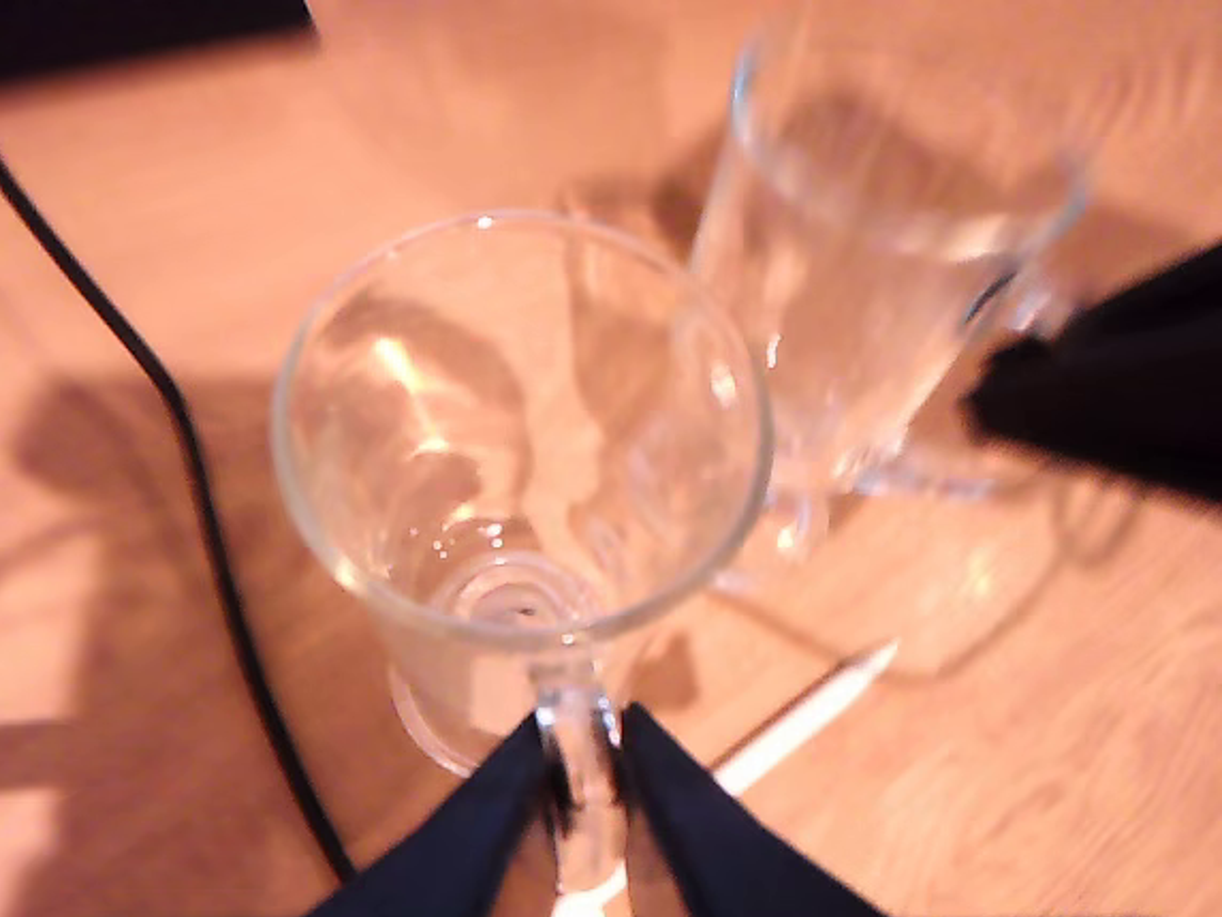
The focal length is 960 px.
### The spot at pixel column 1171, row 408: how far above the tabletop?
14.6 cm

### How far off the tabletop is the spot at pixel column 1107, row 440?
13.3 cm

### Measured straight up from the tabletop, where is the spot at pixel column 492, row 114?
0.0 cm

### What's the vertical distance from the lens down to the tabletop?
24.8 cm

